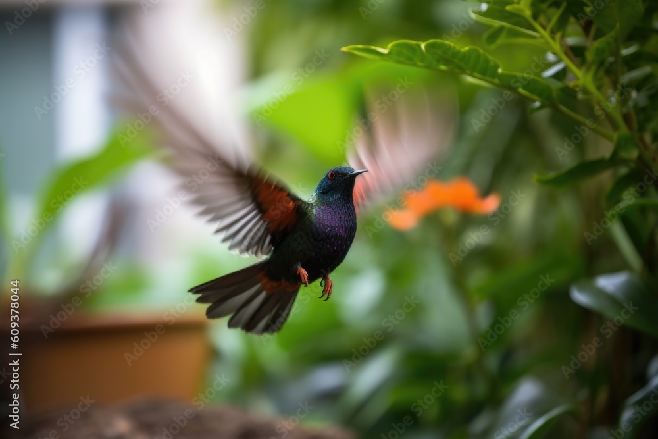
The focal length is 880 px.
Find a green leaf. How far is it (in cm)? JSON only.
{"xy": [460, 65], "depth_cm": 40.5}
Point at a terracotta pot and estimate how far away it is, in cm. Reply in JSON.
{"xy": [112, 358], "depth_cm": 72.1}
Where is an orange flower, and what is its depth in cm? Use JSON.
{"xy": [442, 198], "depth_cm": 55.7}
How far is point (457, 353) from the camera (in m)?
0.783
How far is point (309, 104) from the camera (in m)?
0.538
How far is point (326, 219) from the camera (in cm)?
32.9
